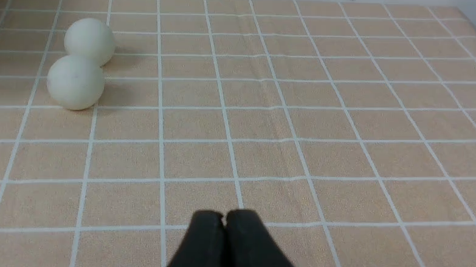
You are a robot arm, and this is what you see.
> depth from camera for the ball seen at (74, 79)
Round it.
It's roughly 38 cm from the lens.
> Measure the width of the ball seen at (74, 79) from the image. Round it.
I'd say 4 cm.
